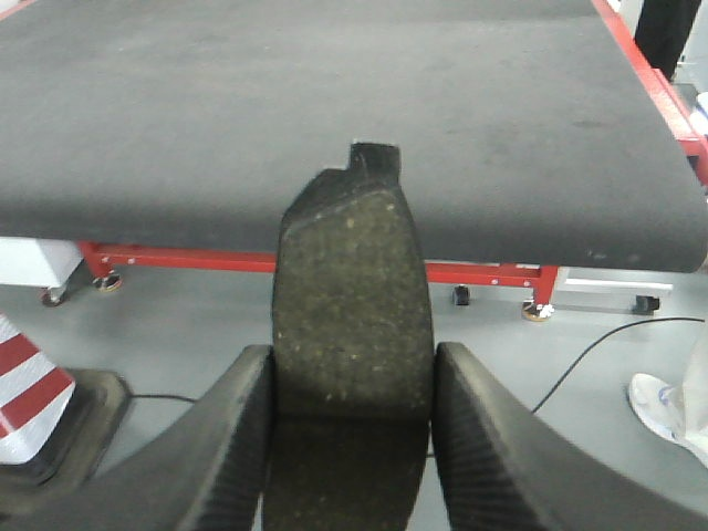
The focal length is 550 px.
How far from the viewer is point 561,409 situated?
1247mm

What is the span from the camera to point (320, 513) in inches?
4.77

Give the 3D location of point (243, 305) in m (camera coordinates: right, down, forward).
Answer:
(-0.345, 0.180, 1.709)

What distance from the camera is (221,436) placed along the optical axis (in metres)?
0.080

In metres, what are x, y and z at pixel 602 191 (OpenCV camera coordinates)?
(0.252, -0.058, 0.557)

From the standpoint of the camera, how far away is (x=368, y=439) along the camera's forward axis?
11.5 cm

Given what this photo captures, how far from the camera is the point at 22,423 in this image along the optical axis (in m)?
1.191

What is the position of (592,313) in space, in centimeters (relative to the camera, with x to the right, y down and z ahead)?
(62.8, 17.2, 144.8)

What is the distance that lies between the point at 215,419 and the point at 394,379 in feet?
0.137

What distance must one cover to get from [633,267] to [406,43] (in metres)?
0.549

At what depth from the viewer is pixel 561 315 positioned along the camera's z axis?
1.454 meters

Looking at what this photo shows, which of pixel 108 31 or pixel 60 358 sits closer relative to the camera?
pixel 108 31

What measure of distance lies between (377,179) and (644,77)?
2.544 ft

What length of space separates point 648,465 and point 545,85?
32.67 inches

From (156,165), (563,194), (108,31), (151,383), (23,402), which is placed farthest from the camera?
(151,383)

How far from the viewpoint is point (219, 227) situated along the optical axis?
1.905 ft

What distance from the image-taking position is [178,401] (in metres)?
1.453

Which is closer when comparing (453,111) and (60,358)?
(453,111)

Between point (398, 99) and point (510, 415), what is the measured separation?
2.274ft

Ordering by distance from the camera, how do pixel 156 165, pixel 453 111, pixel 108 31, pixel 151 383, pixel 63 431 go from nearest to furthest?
pixel 156 165 → pixel 453 111 → pixel 108 31 → pixel 63 431 → pixel 151 383

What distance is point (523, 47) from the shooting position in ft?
2.813

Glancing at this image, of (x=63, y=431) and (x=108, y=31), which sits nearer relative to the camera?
(x=108, y=31)

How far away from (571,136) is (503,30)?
0.364 m
